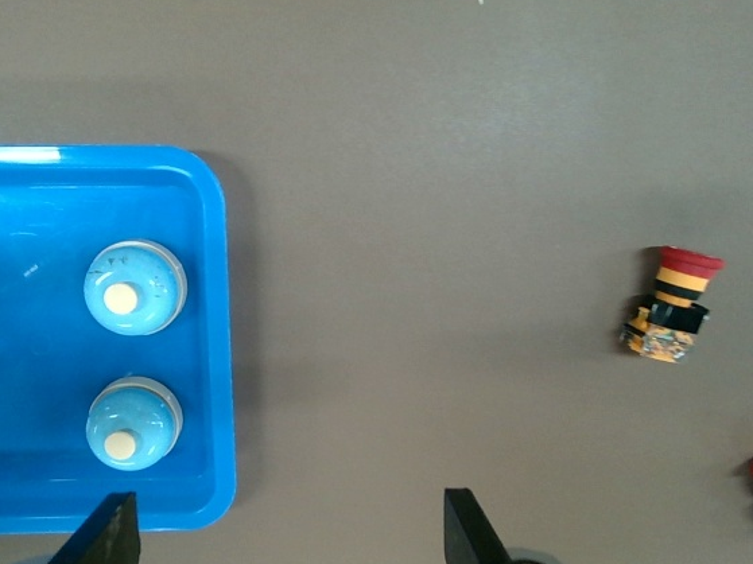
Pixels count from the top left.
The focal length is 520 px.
Question: How far does the hand need to go straight ahead to be even with the tray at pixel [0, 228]? Answer in a sentence.
Answer: The along-axis distance from the fingertips to the tray works out to 19.5 cm.

Question: What move in the plane at right angles to the fingers makes the tool tip face the tray head-on? Answer in a sentence.
Answer: The in-plane displacement between the gripper axis and the tray amounts to 20.4 cm to the left and 9.3 cm up.

